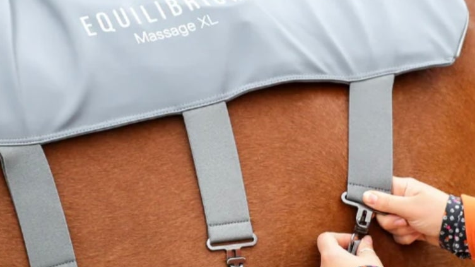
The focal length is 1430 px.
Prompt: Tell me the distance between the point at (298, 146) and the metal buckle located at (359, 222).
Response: Close to 0.12 m.

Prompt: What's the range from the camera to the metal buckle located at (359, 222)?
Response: 1.67 m from the camera.

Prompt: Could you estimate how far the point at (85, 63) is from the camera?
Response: Approximately 1.63 m.

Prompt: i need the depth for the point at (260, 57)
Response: 1.69 m from the camera.

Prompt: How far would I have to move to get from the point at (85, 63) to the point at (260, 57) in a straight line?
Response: My estimate is 0.21 m.

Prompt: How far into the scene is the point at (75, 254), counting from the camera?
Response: Close to 1.61 m.

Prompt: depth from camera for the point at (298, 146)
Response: Estimated at 1.70 m.

